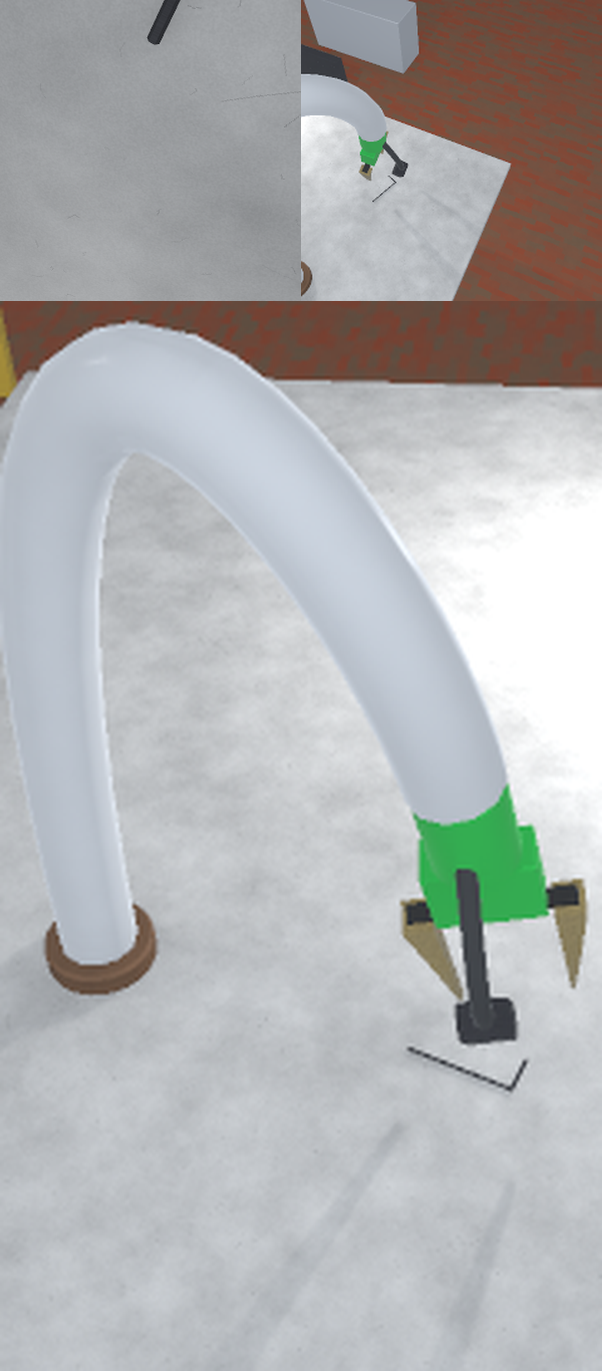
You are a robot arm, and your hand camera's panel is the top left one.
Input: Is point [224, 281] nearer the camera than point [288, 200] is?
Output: no
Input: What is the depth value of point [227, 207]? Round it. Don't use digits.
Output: fifteen centimetres
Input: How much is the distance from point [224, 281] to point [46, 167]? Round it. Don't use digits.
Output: six centimetres
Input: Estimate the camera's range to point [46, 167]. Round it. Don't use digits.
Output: sixteen centimetres
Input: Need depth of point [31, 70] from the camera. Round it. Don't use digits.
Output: fourteen centimetres
